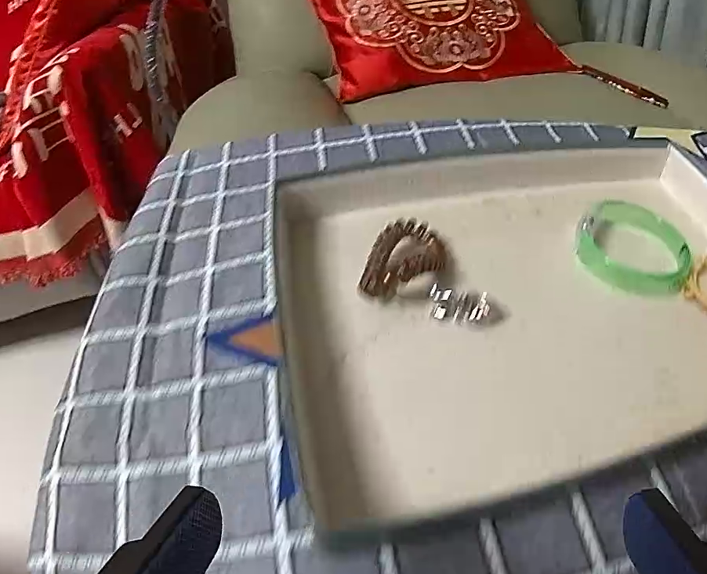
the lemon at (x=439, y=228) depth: Not in frame.
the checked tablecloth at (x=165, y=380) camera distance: 23.3 centimeters.
